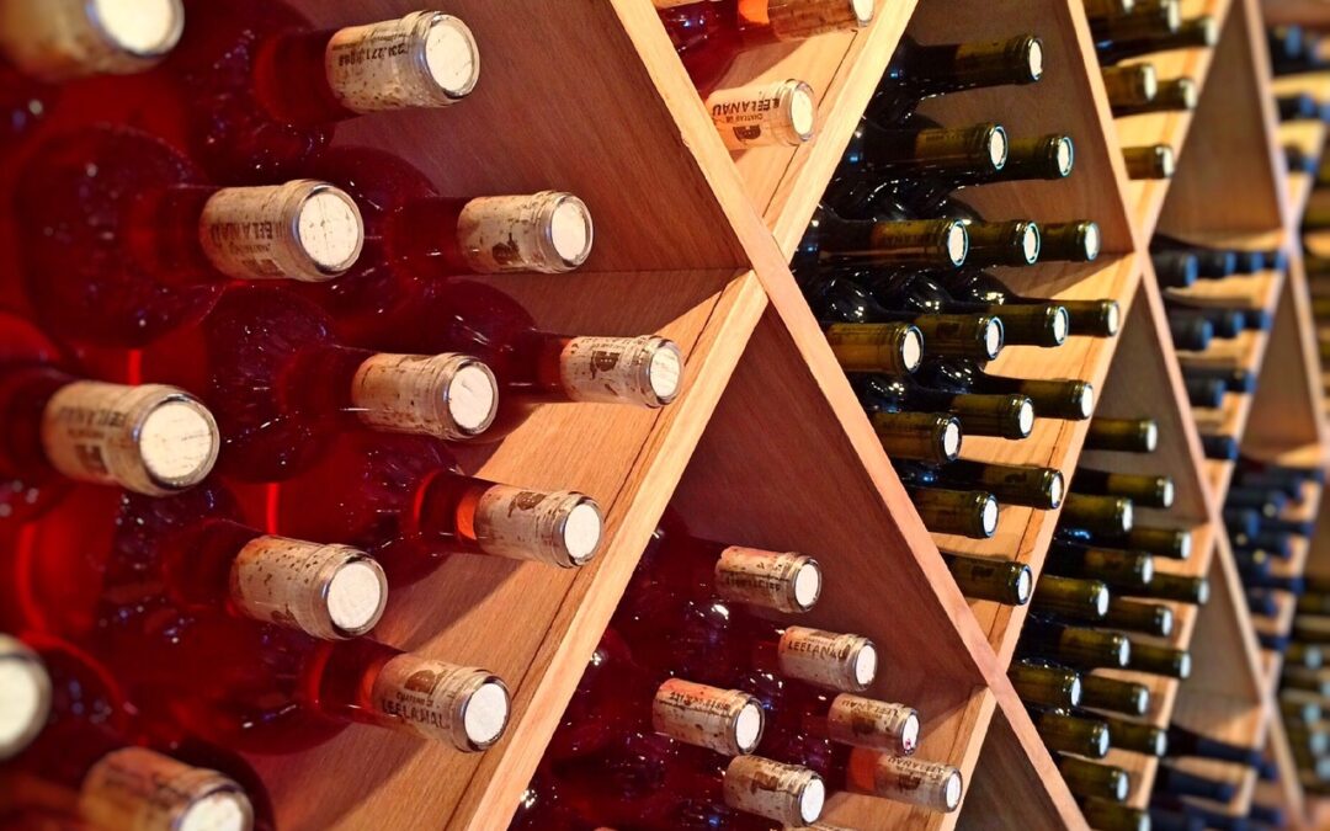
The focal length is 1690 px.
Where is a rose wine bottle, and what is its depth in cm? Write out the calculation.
Pixel: (302, 686)
Endpoints: (116, 667), (507, 710)
Size in pixels = √((507 − 116)² + (710 − 667)²) = 393 px
Real size ≈ 12.4 cm
Distance from the camera = focal length × real size / size in pixels = 1690 × 12.4 / 393 = 53.3 cm
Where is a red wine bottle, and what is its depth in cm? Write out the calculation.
Pixel: (312, 383)
Endpoints: (142, 362), (495, 410)
Size in pixels = √((495 − 142)² + (410 − 362)²) = 356 px
Real size ≈ 11.6 cm
Distance from the camera = focal length × real size / size in pixels = 1690 × 11.6 / 356 = 55.1 cm
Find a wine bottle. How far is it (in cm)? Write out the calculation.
Pixel: (427, 509)
Endpoints: (267, 486), (600, 532)
Size in pixels = √((600 − 267)² + (532 − 486)²) = 336 px
Real size ≈ 11.4 cm
Distance from the camera = focal length × real size / size in pixels = 1690 × 11.4 / 336 = 57.3 cm
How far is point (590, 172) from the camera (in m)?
0.611
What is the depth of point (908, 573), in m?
0.716
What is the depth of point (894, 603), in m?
0.740
